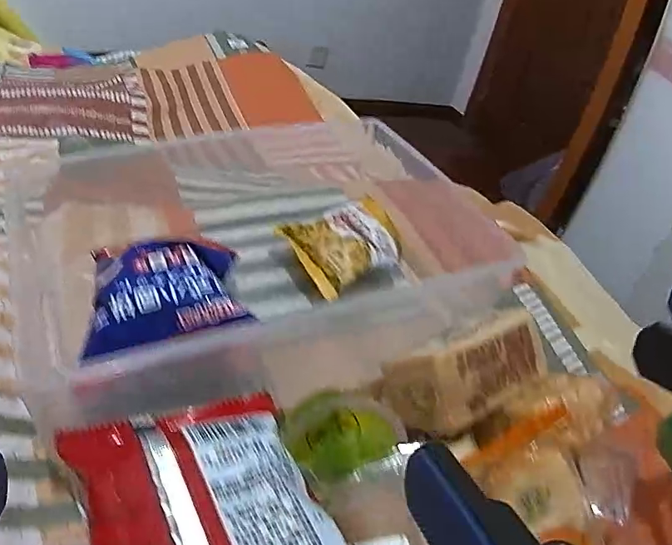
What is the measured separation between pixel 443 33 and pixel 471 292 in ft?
7.137

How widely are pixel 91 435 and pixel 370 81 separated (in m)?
2.125

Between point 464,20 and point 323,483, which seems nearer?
point 323,483

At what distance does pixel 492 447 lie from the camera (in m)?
0.196

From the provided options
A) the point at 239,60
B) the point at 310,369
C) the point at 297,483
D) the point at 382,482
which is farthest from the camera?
the point at 239,60

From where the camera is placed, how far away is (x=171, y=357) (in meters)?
0.177

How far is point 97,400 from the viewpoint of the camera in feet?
0.565

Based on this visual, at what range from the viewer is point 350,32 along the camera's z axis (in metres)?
1.868

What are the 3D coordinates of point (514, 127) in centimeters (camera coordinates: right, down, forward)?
(81.8, -63.6, 212.6)

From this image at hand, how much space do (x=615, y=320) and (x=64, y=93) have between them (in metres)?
0.635

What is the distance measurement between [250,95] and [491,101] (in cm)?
185.8

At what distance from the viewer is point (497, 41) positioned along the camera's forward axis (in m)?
2.108

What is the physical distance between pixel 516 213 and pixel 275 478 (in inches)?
15.69

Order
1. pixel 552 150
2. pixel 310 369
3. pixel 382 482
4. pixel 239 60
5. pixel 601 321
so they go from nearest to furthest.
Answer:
pixel 382 482 → pixel 310 369 → pixel 601 321 → pixel 239 60 → pixel 552 150

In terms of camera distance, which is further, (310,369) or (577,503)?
(310,369)

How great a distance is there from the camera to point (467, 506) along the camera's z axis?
87mm

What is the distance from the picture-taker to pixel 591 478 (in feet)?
0.683

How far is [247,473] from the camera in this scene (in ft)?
0.530

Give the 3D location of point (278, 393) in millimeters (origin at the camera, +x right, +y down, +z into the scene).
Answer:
(-26, 57, 235)

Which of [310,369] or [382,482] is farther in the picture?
[310,369]

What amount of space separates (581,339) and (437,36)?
6.878 ft

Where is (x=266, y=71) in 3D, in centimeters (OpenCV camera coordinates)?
(-8.8, -28.8, 69.1)

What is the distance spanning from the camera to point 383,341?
9.93 inches
